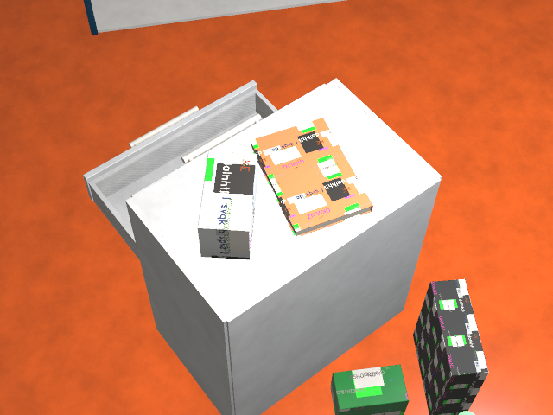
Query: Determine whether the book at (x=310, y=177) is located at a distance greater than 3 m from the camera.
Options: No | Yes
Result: No
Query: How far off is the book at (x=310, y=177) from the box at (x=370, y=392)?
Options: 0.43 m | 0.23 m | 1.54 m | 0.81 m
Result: 0.43 m
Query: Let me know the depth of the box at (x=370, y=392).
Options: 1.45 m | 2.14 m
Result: 1.45 m
